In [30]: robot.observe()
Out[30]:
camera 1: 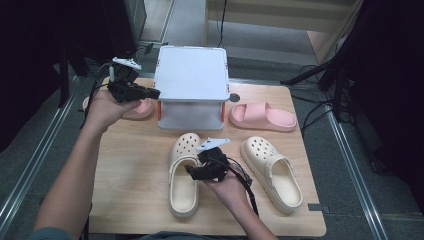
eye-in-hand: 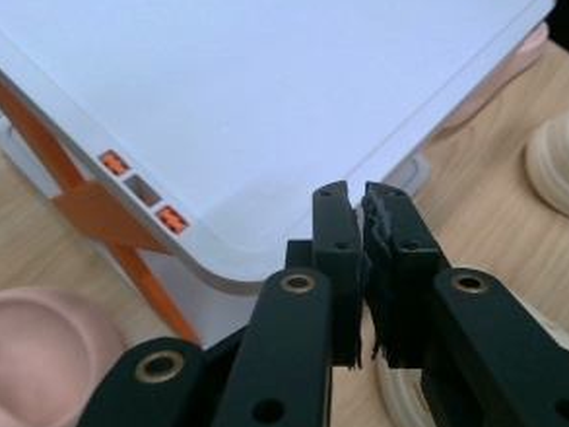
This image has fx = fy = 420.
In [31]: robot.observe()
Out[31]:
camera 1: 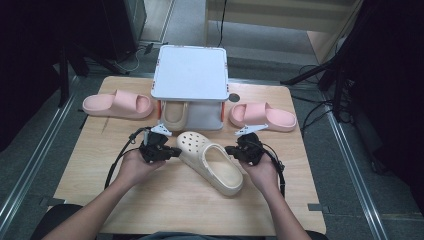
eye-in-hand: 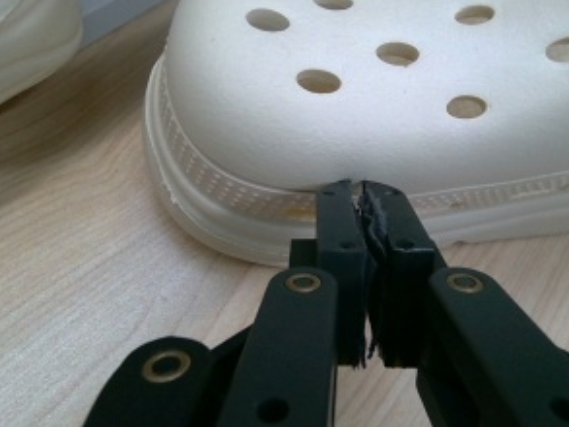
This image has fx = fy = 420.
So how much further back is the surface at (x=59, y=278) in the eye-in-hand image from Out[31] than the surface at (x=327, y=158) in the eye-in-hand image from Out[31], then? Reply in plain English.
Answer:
The depth of the surface at (x=59, y=278) in the eye-in-hand image from Out[31] exceeds that of the surface at (x=327, y=158) in the eye-in-hand image from Out[31] by 1 inch.
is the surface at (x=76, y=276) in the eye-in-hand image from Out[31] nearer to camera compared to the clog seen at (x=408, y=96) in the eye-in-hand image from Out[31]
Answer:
No
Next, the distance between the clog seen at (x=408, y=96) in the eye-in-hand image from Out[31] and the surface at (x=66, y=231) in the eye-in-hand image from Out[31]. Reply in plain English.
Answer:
A string stretched from the clog seen at (x=408, y=96) in the eye-in-hand image from Out[31] to the surface at (x=66, y=231) in the eye-in-hand image from Out[31] would measure 4 inches.
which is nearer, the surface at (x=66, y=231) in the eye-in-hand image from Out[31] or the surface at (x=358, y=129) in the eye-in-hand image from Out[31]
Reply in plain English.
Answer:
Of the surface at (x=358, y=129) in the eye-in-hand image from Out[31] and the surface at (x=66, y=231) in the eye-in-hand image from Out[31], the one nearer the lens is the surface at (x=358, y=129) in the eye-in-hand image from Out[31].
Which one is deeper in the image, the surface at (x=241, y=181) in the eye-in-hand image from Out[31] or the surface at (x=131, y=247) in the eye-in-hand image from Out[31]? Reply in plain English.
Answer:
Between the surface at (x=131, y=247) in the eye-in-hand image from Out[31] and the surface at (x=241, y=181) in the eye-in-hand image from Out[31], the greater distance from the camera belongs to the surface at (x=131, y=247) in the eye-in-hand image from Out[31].
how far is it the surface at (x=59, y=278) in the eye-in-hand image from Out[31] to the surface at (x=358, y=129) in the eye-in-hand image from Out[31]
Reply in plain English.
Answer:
Taking depth into account, the surface at (x=59, y=278) in the eye-in-hand image from Out[31] and the surface at (x=358, y=129) in the eye-in-hand image from Out[31] are 4 inches apart.
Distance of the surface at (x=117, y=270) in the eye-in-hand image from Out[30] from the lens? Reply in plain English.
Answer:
The photo places the surface at (x=117, y=270) in the eye-in-hand image from Out[30] at a depth of 11 inches.
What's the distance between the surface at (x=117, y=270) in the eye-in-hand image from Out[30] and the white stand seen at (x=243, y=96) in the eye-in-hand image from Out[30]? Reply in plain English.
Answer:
In the real scene, the surface at (x=117, y=270) in the eye-in-hand image from Out[30] and the white stand seen at (x=243, y=96) in the eye-in-hand image from Out[30] are separated by 7 inches, point to point.
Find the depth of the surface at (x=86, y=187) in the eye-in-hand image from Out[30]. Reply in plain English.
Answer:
From the lens, the surface at (x=86, y=187) in the eye-in-hand image from Out[30] is about 7 inches away.
